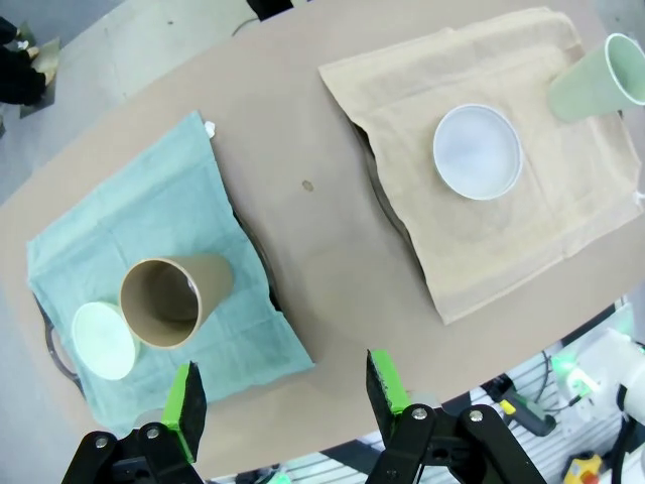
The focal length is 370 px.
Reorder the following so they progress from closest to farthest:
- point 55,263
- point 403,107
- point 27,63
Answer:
point 403,107, point 55,263, point 27,63

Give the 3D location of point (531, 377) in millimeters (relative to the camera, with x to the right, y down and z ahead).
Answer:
(434, 256, 614)

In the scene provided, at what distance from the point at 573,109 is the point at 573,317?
0.304 metres

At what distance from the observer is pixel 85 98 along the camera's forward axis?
1.373 metres

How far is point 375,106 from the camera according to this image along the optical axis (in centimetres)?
43.1

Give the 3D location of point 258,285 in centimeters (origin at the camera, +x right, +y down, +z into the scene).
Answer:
(-7.3, 4.6, 46.6)

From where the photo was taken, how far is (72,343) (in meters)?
0.504

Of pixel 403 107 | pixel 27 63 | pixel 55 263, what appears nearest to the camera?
pixel 403 107

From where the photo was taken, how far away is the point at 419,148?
439 mm

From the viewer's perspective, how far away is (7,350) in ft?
4.264

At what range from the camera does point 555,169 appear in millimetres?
426

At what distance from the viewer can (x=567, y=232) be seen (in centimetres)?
42.6

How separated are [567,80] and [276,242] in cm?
43.9

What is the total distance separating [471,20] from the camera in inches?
16.57

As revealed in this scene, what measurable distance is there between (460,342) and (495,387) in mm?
218

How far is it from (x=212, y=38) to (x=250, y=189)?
121.3 centimetres

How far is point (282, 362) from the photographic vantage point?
1.522 ft

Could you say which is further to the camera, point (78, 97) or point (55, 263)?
point (78, 97)

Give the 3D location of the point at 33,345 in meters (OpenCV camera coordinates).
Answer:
(-0.522, 0.177, 0.522)

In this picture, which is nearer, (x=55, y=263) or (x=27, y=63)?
(x=55, y=263)

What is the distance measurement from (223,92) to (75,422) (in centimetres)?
63.9

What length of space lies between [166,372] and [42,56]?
1.943m
